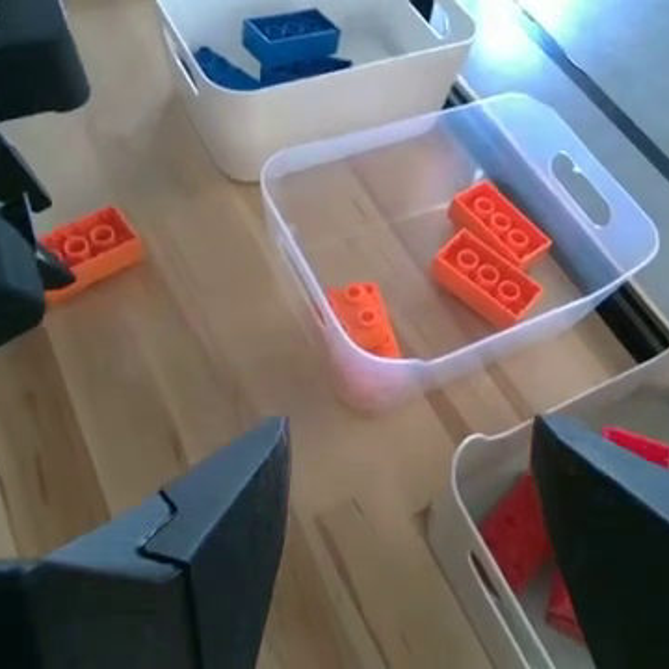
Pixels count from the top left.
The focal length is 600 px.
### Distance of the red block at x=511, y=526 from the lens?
around 30.4 cm

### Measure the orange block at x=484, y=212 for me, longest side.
around 6.6 cm

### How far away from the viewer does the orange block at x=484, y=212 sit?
around 40.4 cm

